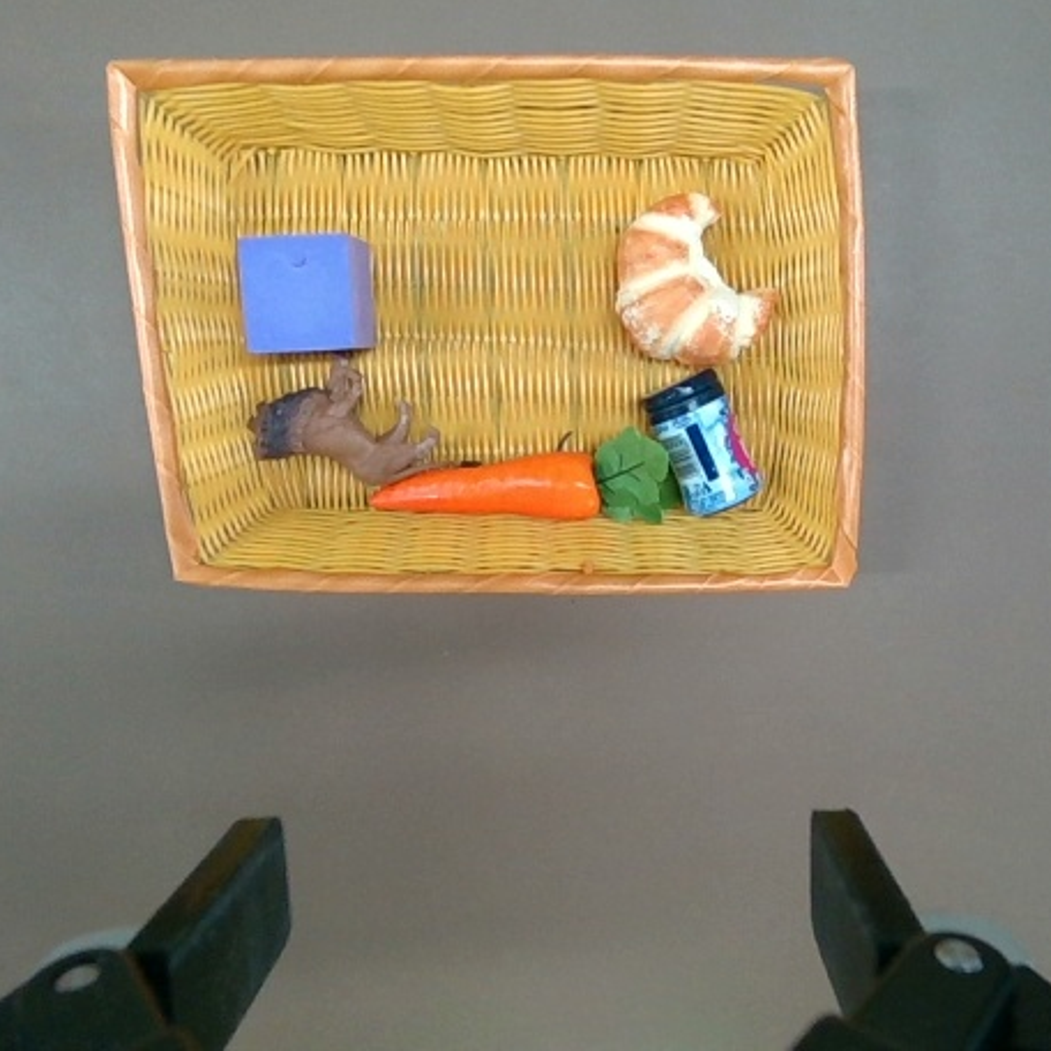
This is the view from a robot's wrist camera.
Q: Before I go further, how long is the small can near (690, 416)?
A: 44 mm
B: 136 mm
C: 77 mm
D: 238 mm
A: C
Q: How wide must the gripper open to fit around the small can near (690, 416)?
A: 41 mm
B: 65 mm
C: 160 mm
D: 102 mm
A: A
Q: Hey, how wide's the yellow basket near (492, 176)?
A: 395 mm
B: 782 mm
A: A
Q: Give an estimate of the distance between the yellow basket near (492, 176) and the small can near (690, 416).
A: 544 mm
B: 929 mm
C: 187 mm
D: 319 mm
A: C
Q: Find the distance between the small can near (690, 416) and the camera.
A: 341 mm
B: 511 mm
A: B
